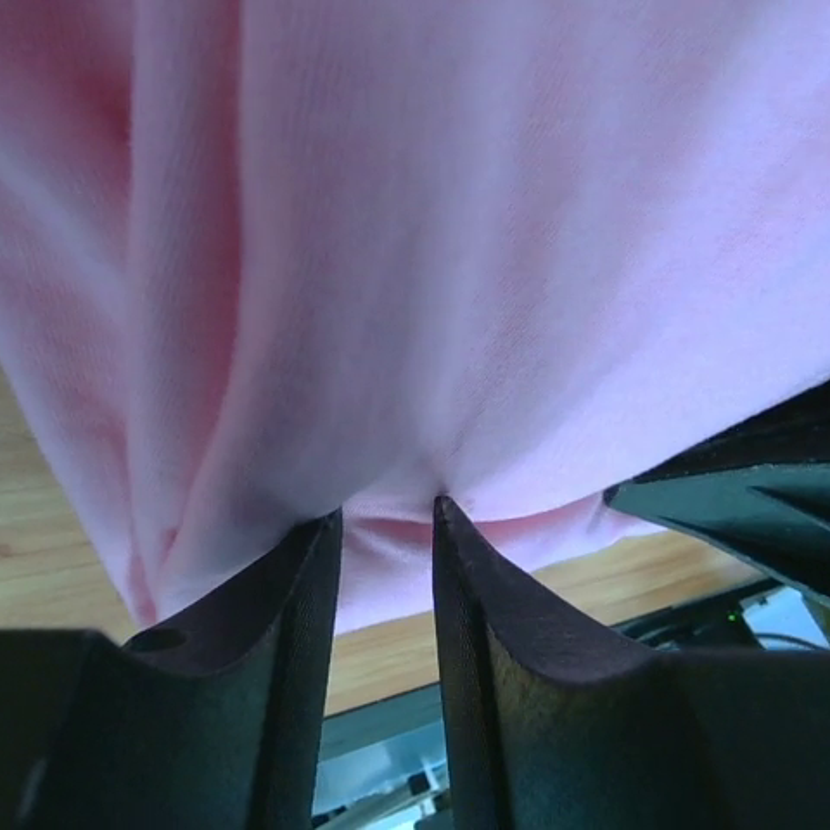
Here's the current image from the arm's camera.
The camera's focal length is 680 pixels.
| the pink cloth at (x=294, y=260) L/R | Left. |
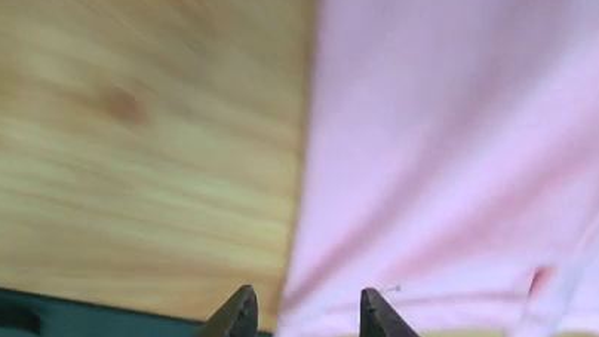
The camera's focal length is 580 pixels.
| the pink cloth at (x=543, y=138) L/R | Right. |
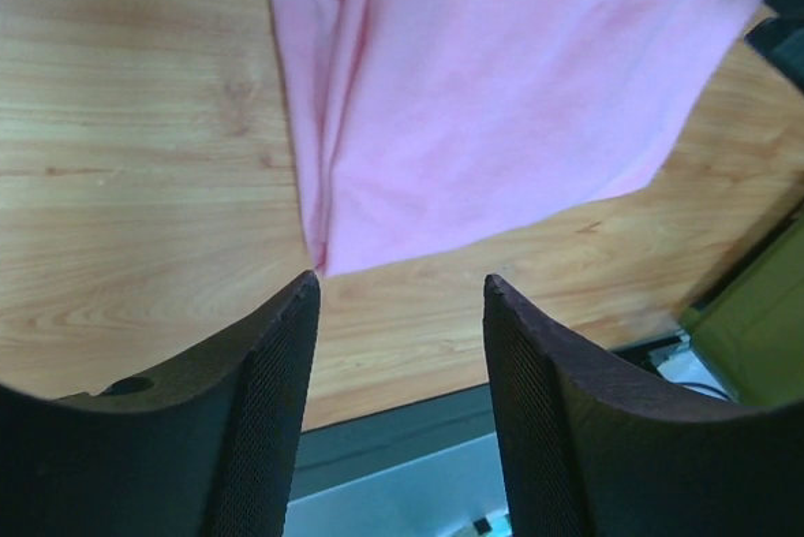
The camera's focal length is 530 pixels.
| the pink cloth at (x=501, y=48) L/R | Right. |
